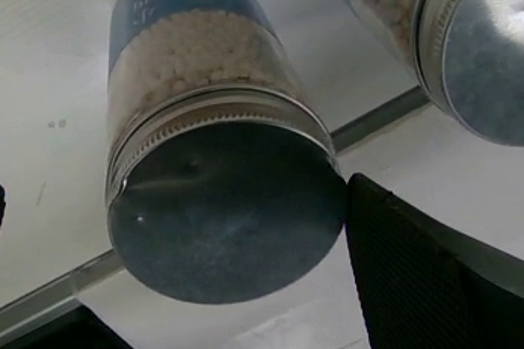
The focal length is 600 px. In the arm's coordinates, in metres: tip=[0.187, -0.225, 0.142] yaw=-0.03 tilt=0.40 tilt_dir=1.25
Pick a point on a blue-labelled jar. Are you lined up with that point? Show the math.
Blue-labelled jar: at (225, 188)
Where the gripper would land: (169, 180)
Offset right in the picture ≈ 0.012 m
Offset up in the picture ≈ 0.008 m
Picture right, in the arm's axes = (cos(yaw), sin(yaw)) = (cos(-0.03), sin(-0.03)) = (1.000, -0.030)
Picture up, in the arm's axes = (-sin(yaw), cos(yaw)) = (0.030, 1.000)
Move = offset right · picture right + offset up · picture up = 0.012 · (1.000, -0.030) + 0.008 · (0.030, 1.000) = (0.012, 0.008) m
New position = tip + move = (0.187, -0.225) + (0.012, 0.008) = (0.199, -0.217) m
Distance to move = √(0.012² + 0.008²) = 0.014 m
Lined up (within 0.02 m)? 0.014 < 0.02, so yes
